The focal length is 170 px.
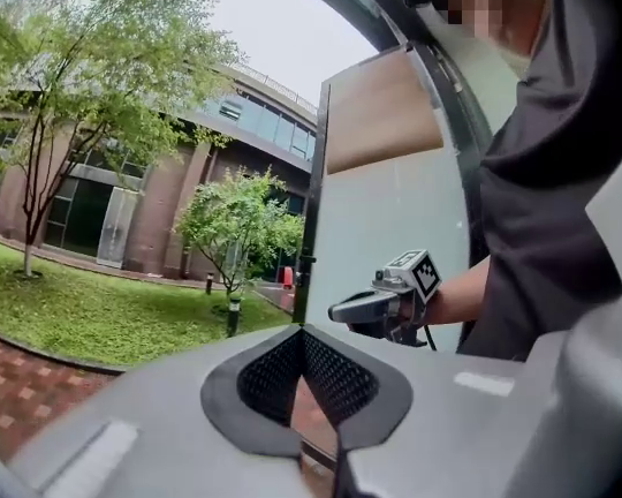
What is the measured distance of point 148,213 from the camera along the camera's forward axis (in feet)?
14.179

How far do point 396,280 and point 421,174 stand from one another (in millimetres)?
543

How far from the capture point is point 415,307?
0.817 feet

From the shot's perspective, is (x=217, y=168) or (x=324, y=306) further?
(x=217, y=168)

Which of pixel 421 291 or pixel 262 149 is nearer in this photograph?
pixel 421 291

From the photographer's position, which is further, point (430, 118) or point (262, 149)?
point (262, 149)

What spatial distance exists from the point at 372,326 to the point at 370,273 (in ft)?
1.379

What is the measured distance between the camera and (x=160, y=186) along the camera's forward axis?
454.0cm

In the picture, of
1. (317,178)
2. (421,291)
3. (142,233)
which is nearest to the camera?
(421,291)

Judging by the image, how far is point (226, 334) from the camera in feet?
6.748

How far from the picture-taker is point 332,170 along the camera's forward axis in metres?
0.855

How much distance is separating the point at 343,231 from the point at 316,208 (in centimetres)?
21.3

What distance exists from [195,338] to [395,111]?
9.030 feet

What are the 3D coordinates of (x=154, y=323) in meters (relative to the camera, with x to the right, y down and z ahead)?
(-2.060, 1.016, 1.712)

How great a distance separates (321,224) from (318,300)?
36.6 centimetres

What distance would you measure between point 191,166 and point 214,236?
14.819 feet

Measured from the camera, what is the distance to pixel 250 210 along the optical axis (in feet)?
8.867

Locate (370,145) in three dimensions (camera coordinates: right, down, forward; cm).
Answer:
(28.7, -48.6, 73.5)

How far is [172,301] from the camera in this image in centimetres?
270.4

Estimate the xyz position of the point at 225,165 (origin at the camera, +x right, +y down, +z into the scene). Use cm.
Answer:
(-332.7, -328.9, 592.9)

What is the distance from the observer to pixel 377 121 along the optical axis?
0.719 m

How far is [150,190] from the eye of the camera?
433.0cm

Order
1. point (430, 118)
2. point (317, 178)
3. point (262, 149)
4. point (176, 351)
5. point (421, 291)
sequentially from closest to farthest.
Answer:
point (421, 291)
point (430, 118)
point (317, 178)
point (176, 351)
point (262, 149)
